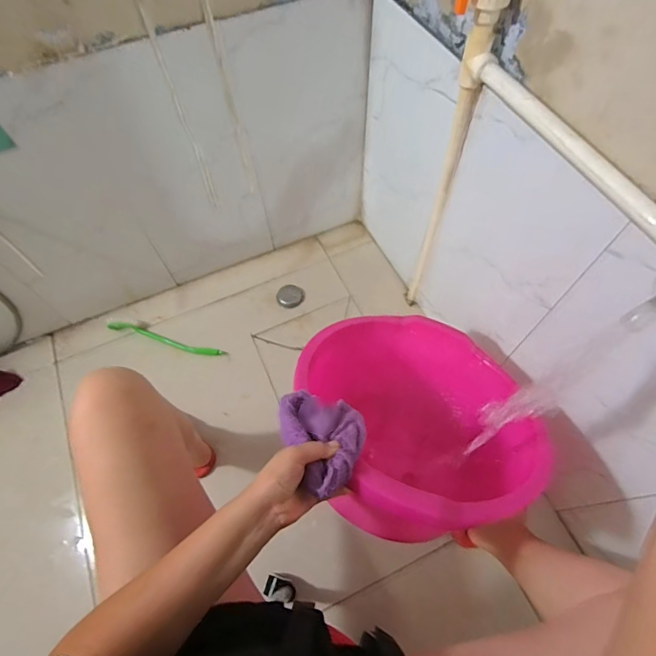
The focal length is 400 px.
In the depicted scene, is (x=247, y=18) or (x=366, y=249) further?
(x=366, y=249)

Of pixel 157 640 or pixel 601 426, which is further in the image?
pixel 601 426

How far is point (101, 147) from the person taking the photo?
2.810 feet

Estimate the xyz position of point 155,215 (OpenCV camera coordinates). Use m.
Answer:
(-0.441, -0.286, 1.045)

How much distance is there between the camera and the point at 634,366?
1.862 ft

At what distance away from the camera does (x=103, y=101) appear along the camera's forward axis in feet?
2.551

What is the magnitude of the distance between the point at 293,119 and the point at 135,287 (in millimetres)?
636

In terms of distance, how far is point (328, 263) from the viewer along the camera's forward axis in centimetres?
125.9

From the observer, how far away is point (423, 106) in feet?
2.601

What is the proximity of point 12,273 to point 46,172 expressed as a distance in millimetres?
283

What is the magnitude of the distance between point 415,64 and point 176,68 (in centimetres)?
43.3

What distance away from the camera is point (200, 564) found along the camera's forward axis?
389 millimetres

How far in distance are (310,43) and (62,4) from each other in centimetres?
42.6

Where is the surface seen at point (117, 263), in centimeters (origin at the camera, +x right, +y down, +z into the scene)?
(-56.4, -17.0, 109.6)

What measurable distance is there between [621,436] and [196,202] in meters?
1.033

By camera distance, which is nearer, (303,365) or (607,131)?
(607,131)

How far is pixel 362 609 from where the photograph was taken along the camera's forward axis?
79.1 centimetres

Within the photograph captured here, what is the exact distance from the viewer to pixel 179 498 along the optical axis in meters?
0.498

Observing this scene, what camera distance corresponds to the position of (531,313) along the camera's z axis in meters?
0.721

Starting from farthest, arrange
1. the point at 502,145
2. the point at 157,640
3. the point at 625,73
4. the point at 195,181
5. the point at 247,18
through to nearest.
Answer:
the point at 195,181
the point at 247,18
the point at 502,145
the point at 625,73
the point at 157,640

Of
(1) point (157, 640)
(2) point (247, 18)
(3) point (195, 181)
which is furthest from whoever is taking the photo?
(3) point (195, 181)

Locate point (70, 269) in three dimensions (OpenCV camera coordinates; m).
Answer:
(-0.657, -0.147, 1.042)

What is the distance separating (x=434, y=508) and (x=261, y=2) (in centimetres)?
86.2
